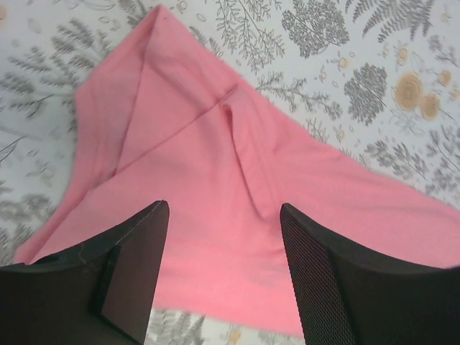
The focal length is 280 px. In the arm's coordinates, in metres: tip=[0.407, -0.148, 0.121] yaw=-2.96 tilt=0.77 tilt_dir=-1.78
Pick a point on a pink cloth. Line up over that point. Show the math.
Pink cloth: pixel (175, 129)
Going straight down, the gripper lands at: (181, 176)
Offset right in the picture ≈ -0.005 m
Offset up in the picture ≈ 0.041 m
Picture right, in the arm's axes = (cos(yaw), sin(yaw)) = (cos(-2.96), sin(-2.96)) = (-0.984, -0.181)
Picture up, in the arm's axes = (-sin(yaw), cos(yaw)) = (0.181, -0.984)
Move = offset right × picture right + offset up × picture up = -0.005 × (-0.984, -0.181) + 0.041 × (0.181, -0.984) = (0.012, -0.039) m
Goal = tip + move = (0.407, -0.148) + (0.012, -0.039) = (0.419, -0.187) m
Length of the move = √(0.012² + (-0.039)²) = 0.041 m
Lined up before the move (within 0.02 m)? 0.041 ≥ 0.02, so no
